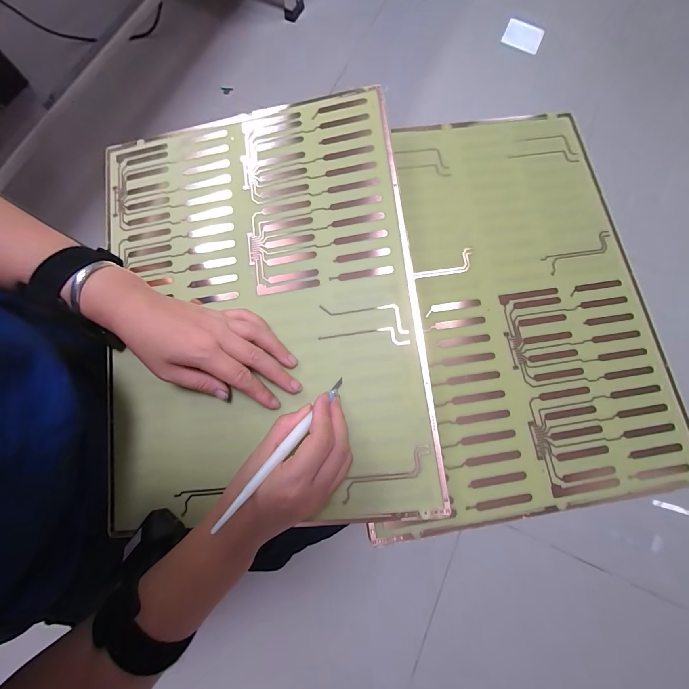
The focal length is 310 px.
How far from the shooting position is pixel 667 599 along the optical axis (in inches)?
54.56

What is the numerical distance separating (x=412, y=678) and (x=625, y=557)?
115.3cm

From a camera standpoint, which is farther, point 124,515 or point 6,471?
point 124,515

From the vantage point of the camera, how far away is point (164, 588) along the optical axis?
226 mm

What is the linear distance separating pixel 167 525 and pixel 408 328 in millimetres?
286

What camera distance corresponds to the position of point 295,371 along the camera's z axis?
0.982ft

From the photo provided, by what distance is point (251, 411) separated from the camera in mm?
302

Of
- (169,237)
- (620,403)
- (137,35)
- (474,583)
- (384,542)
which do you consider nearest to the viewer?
(384,542)

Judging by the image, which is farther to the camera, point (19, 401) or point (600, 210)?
point (600, 210)

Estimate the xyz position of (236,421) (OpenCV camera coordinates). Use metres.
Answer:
(-0.107, 0.076, 0.303)

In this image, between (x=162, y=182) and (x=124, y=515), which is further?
(x=162, y=182)

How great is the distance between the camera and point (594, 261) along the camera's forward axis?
0.34 meters

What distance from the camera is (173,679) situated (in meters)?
1.23

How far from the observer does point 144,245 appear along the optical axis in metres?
0.34

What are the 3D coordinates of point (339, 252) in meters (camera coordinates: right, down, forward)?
(-0.006, -0.093, 0.312)

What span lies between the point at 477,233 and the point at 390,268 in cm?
12.1

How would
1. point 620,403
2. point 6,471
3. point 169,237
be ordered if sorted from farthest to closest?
point 169,237
point 620,403
point 6,471

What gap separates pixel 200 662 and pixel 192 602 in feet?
5.12

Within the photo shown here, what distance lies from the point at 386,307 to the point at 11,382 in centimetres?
28.0

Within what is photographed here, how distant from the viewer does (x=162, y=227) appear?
0.34 m

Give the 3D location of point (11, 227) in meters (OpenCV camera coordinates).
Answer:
(-0.260, -0.091, 0.240)

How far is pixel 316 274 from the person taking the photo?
0.31 meters

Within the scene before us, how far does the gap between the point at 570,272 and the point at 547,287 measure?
0.03m
